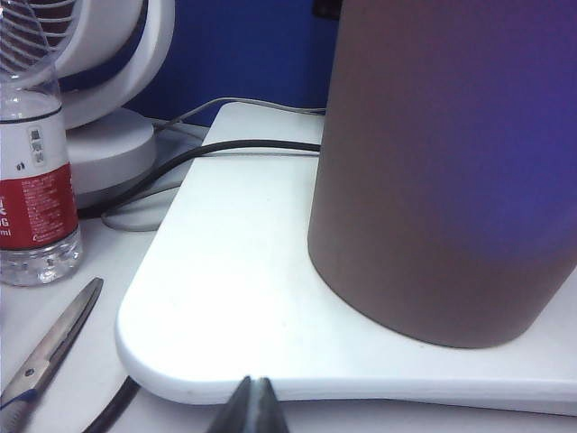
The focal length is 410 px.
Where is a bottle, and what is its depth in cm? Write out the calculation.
Position in the image: (41, 245)
Opposite edges: (41, 27), (41, 283)
Apparent span = 283 − 27 = 256 px
Actual span ≈ 17.9 cm
Distance from the camera = focal length × actual span / apparent span = 410 × 17.9 / 256 = 28.7 cm
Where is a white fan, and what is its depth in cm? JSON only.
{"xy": [111, 139], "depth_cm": 39.4}
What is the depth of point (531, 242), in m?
0.20
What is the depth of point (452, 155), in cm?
18.0
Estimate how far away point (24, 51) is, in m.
0.26
